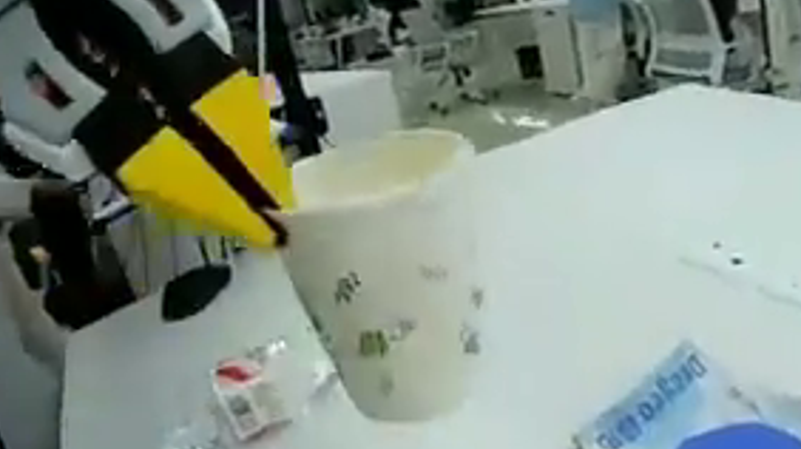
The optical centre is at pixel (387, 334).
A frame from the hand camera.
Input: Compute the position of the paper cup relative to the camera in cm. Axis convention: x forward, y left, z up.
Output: 16.8, 0.6, -0.1
